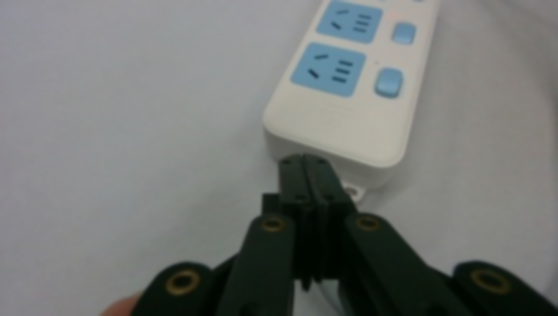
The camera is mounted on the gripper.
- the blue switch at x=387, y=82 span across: 12 mm
